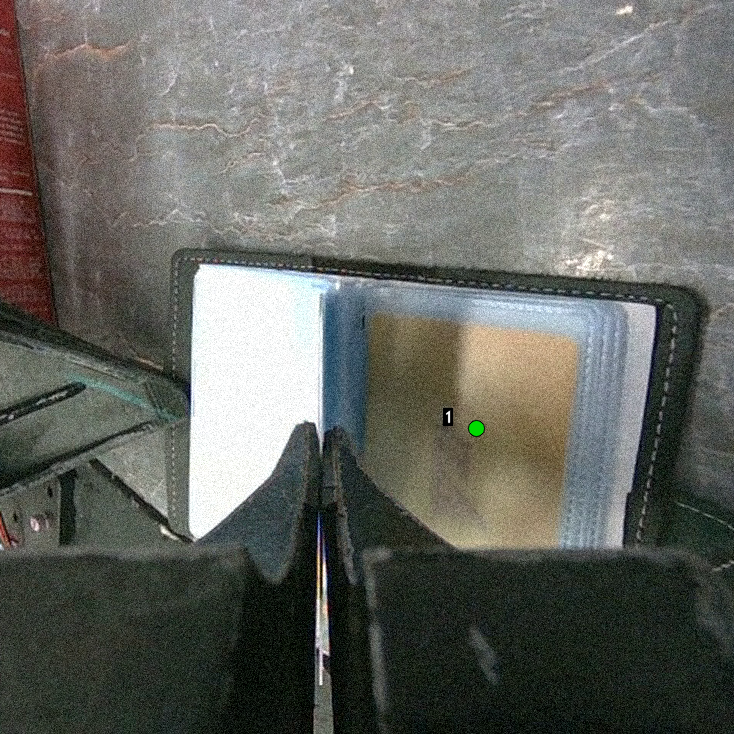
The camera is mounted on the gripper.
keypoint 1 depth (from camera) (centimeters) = 14.4
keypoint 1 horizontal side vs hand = right
